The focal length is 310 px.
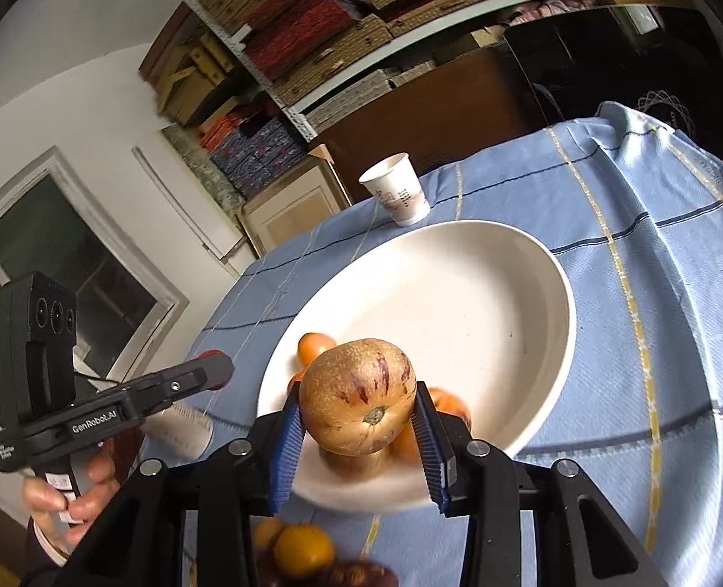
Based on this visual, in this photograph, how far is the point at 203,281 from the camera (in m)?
1.415

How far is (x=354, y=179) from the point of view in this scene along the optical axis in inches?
49.91

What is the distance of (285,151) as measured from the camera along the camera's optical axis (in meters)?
1.377

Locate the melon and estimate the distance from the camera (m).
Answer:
[358, 396], 0.092 m

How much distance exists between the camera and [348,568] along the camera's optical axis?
0.113m

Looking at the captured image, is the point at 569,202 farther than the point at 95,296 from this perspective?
No

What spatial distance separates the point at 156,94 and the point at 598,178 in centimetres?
207.7

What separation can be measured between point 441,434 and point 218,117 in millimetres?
1810

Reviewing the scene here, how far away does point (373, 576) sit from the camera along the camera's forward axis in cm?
10.5

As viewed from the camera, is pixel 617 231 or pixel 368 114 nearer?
pixel 617 231

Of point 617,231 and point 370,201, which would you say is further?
point 370,201

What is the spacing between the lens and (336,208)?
131.3cm

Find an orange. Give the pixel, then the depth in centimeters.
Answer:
(303, 549), 12.6 centimeters

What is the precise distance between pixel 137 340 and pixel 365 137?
1.362 metres

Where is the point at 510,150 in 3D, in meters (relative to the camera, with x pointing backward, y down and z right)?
(-0.377, -0.210, 0.214)

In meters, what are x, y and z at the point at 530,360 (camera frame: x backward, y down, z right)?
(-0.161, 0.039, 0.100)

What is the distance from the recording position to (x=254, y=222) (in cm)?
154.2

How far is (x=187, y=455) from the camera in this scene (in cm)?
28.5

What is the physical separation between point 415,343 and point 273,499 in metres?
0.189
